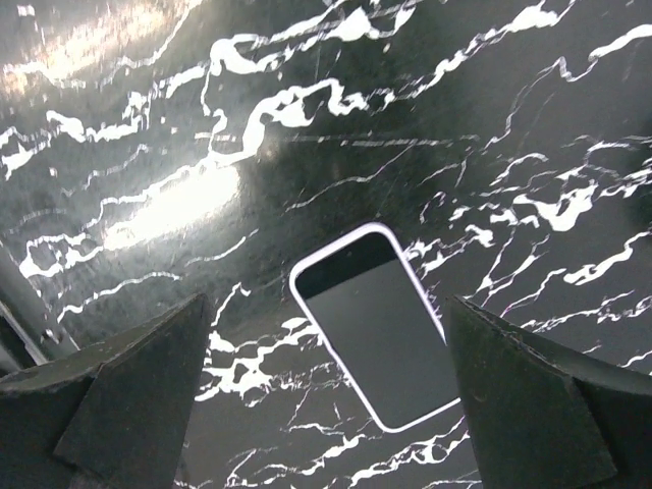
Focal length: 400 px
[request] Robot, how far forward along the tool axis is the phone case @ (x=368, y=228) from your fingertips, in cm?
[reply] 9.4 cm forward.
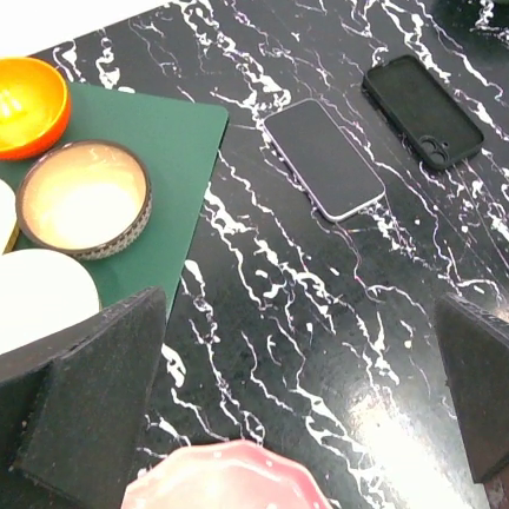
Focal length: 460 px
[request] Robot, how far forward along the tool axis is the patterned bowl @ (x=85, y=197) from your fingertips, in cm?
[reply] 22.5 cm forward.
